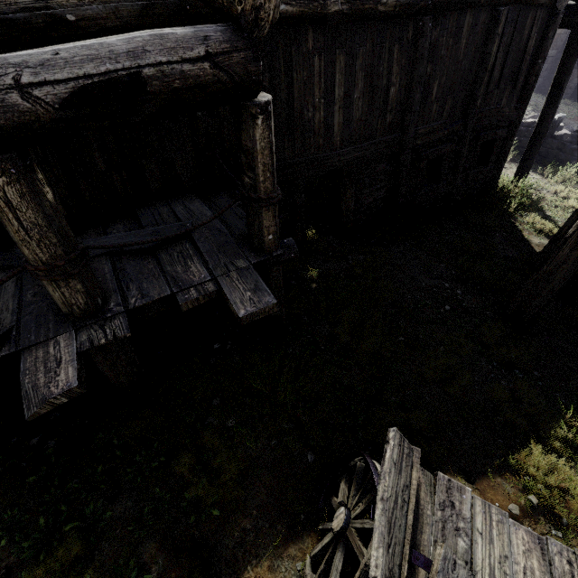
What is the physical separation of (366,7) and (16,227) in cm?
617

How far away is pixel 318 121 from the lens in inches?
226

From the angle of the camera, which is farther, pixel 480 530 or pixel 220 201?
pixel 220 201

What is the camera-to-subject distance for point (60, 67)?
6.90 ft

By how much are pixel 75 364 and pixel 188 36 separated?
3104 millimetres

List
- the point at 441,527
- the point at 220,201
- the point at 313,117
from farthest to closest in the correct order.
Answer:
the point at 313,117 → the point at 220,201 → the point at 441,527

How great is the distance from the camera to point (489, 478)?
358 centimetres

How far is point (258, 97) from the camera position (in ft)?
9.78

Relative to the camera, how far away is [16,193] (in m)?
2.35

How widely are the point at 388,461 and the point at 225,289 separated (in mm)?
2414

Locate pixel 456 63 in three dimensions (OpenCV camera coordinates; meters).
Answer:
(3.86, -5.19, 6.65)

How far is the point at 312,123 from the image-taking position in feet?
18.7

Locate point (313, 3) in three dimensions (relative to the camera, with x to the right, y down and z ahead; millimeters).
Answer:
(389, -4482, 4531)

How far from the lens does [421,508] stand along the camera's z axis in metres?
2.51

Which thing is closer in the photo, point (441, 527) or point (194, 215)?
point (441, 527)

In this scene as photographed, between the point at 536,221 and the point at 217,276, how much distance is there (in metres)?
10.9

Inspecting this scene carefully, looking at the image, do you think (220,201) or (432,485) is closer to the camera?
(432,485)

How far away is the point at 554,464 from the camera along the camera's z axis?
147 inches

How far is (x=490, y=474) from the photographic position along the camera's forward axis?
11.6 ft

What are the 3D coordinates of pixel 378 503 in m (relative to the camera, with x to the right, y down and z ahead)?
(0.65, 1.56, 2.10)

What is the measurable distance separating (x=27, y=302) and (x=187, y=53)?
3.24 meters

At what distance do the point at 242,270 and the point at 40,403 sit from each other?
237cm

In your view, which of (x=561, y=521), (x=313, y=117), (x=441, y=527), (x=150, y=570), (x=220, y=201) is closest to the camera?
(x=441, y=527)
